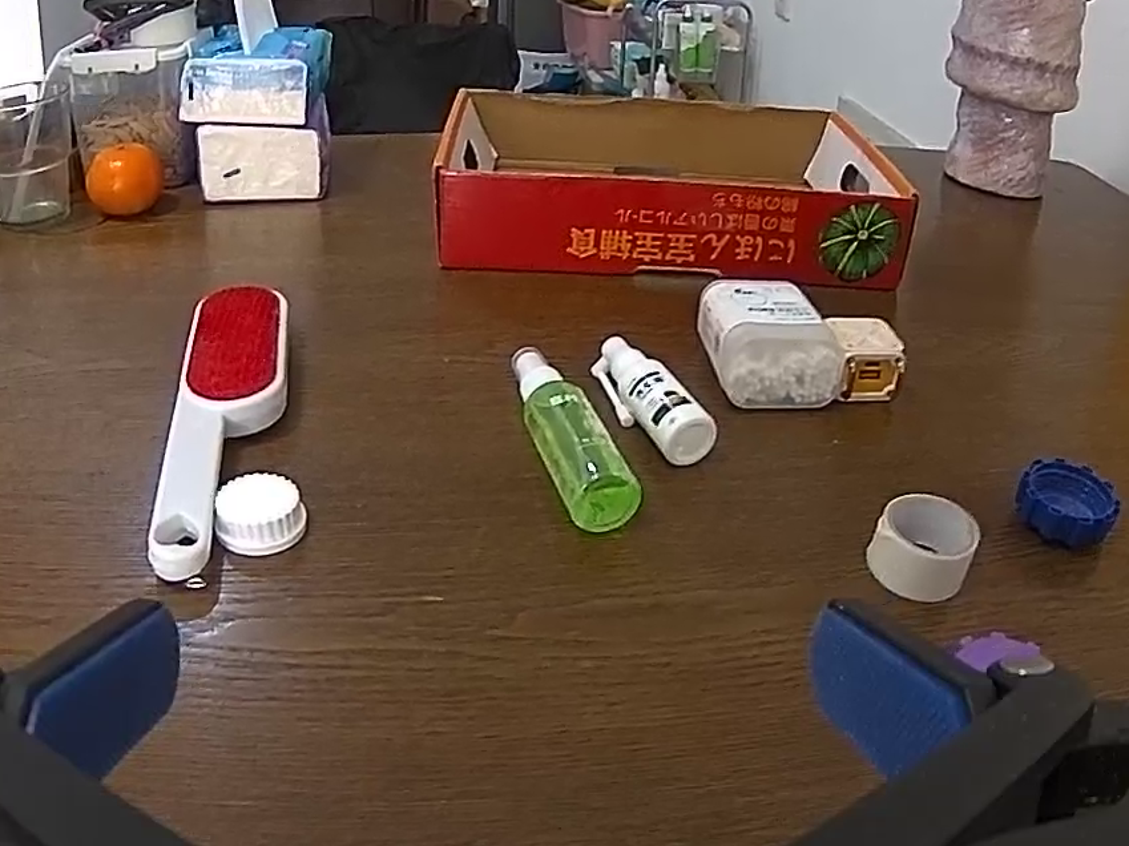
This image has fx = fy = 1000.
proximity winner the green spray bottle at (576, 440) vs the open red cardboard box: green spray bottle
the blue cap at (1065, 502) camera distance (centimetres): 43.0
the red-and-white lint brush camera range (centimetres): 47.2
the small white bottle at (657, 399) camera distance (centimetres): 48.3
the white cap at (259, 515) or the white pill container farther away: white pill container
